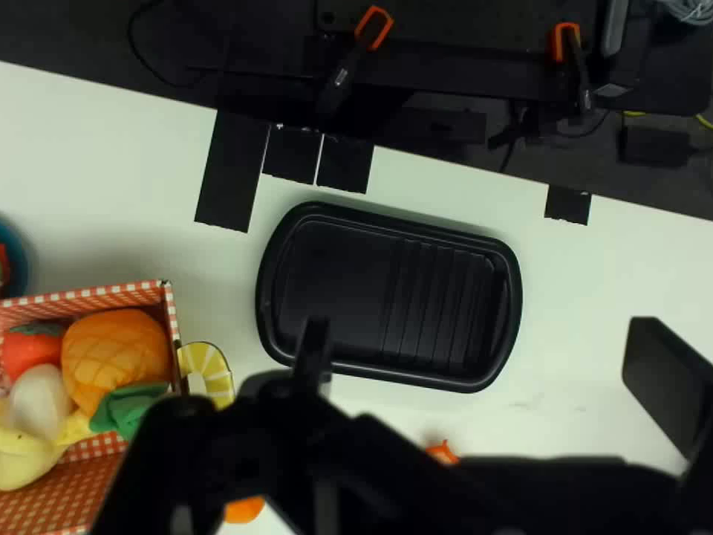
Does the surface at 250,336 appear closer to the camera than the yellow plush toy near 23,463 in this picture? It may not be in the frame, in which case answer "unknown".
no
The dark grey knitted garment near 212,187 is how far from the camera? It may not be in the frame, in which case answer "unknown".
unknown
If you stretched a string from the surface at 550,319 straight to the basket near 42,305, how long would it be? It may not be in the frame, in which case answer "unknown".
0.461 metres
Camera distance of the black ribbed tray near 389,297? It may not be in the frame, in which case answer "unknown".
0.526 metres
